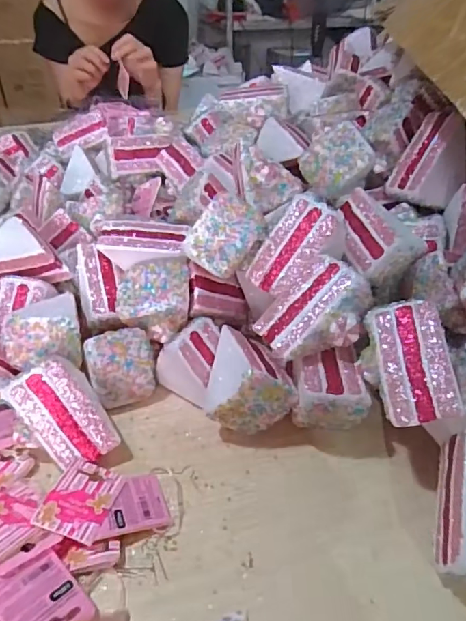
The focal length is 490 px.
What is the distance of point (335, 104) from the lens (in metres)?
0.694

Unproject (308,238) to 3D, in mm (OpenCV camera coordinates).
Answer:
(66, -63, 430)

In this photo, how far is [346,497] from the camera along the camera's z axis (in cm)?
38.1

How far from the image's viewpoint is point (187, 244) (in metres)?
0.445

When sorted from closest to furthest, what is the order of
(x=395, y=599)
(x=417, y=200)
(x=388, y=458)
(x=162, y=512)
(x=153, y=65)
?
(x=395, y=599)
(x=162, y=512)
(x=388, y=458)
(x=417, y=200)
(x=153, y=65)

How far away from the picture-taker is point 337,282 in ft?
1.301

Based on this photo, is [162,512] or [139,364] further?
[139,364]

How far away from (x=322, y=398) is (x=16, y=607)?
24.4cm

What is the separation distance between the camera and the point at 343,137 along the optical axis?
1.662ft

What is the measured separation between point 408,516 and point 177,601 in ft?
0.588

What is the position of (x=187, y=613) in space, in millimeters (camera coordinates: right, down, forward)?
(-30, 197, 321)

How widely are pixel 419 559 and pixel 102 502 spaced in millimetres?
229

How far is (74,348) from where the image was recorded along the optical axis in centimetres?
44.9

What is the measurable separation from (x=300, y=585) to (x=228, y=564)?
5.0cm

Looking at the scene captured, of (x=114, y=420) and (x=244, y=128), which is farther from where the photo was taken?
(x=244, y=128)

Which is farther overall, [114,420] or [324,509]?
[114,420]

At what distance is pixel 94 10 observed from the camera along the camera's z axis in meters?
1.302

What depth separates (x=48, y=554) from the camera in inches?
13.11

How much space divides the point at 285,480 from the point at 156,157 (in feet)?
1.617

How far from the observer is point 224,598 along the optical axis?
1.069 feet

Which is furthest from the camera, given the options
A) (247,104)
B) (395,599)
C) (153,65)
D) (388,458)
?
(153,65)

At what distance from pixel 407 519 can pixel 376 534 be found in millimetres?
29

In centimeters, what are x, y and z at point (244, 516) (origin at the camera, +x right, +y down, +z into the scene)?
(0.9, 15.5, 37.2)
